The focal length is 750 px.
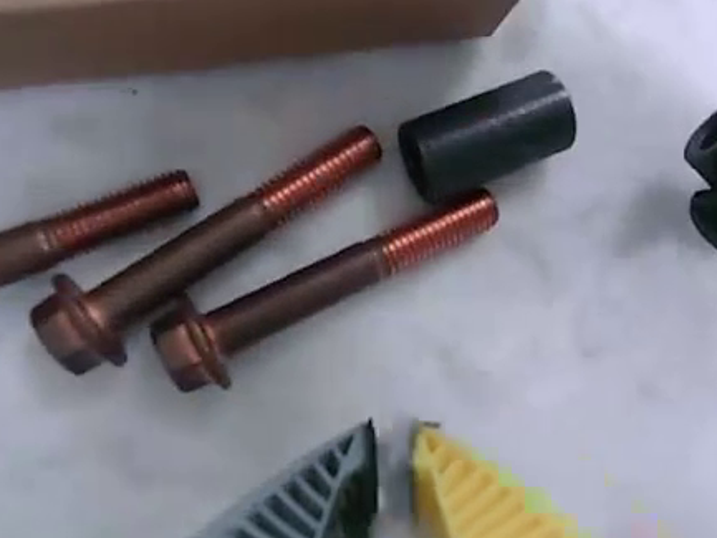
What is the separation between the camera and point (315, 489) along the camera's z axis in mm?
117

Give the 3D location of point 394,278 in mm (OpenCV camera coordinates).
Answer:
(8, 2, 165)

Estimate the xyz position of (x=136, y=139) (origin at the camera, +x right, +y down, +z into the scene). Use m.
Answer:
(-0.045, -0.026, 0.157)

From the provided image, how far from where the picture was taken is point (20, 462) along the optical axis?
6.11 inches

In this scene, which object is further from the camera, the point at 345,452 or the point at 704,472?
the point at 704,472

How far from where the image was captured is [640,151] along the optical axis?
0.173 metres

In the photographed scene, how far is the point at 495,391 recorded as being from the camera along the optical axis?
0.168 meters

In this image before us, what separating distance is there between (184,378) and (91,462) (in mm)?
28

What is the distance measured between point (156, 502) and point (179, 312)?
0.136 feet

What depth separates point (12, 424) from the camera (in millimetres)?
154

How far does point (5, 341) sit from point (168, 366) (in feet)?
0.108

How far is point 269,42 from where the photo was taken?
0.153 metres

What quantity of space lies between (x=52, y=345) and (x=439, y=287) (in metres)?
0.079

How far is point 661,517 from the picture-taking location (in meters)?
0.174

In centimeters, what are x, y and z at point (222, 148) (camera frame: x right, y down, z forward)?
(-2.8, -2.5, 16.0)

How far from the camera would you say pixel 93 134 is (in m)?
0.155

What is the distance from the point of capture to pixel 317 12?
0.144 meters

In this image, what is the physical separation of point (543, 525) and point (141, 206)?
0.319 feet

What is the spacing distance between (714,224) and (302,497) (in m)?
0.102
